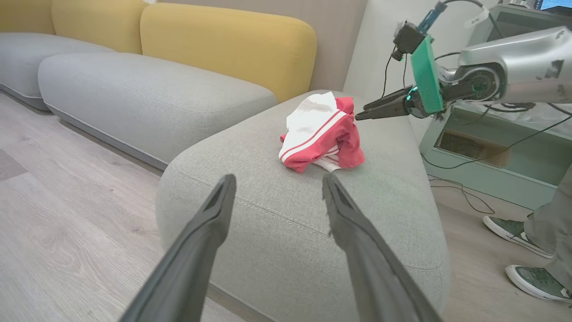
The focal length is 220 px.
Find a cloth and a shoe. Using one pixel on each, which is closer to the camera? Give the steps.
Cloth: at (320, 140), depth ≈ 39.2 cm
Shoe: at (507, 228), depth ≈ 88.1 cm
Comparison: 39.2 < 88.1
Closer to the camera: cloth
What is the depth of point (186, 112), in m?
0.710
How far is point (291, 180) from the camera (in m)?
0.396
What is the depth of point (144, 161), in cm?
87.9
